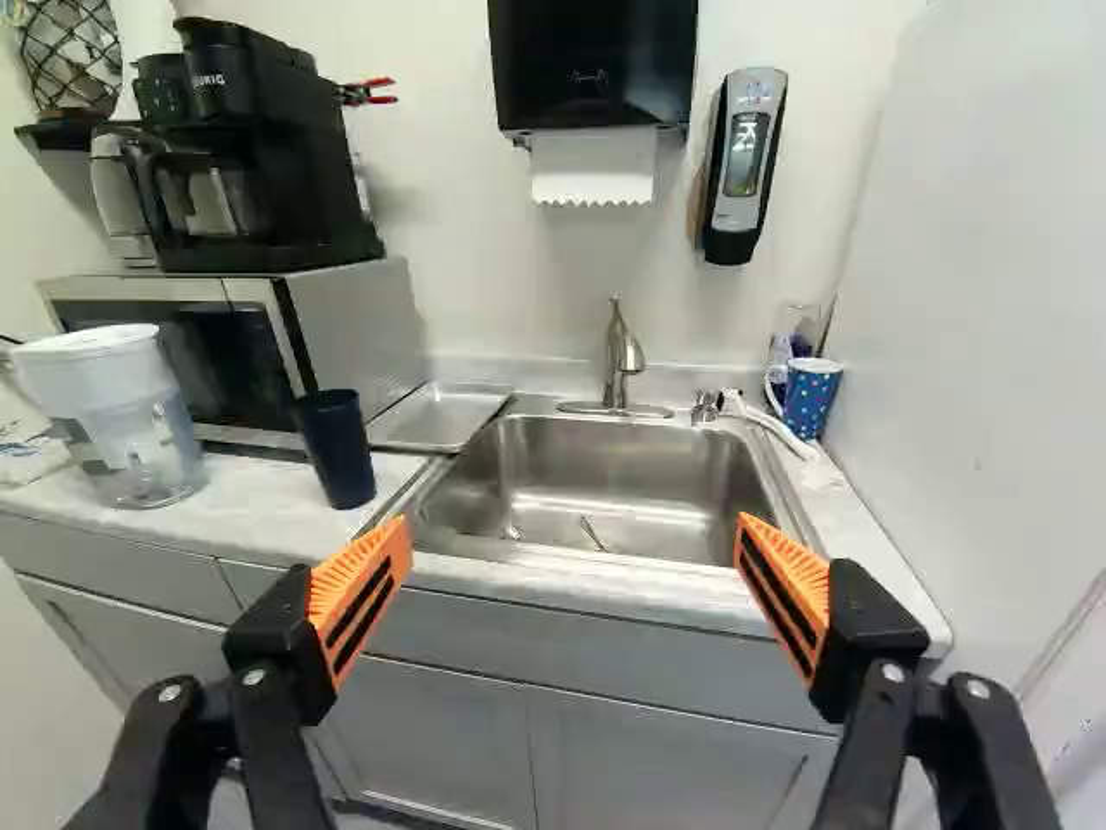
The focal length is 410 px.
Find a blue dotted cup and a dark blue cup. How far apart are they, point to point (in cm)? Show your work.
Blue dotted cup: pixel (811, 398), depth ≈ 74.3 cm
Dark blue cup: pixel (337, 450), depth ≈ 57.6 cm
Offset across the image ≈ 76.9 cm
Depth offset = 74.3 - 57.6 = 16.7 cm
Distance = √(offset across the image² + depth offset²) = √(76.9² + 16.7²) = 78.7 cm
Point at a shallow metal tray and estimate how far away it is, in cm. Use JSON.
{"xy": [441, 417], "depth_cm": 91.3}
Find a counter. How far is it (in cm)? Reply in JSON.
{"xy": [261, 528], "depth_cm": 58.5}
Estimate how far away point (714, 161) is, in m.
0.715
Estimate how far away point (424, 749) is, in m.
0.746
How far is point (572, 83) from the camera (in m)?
0.582
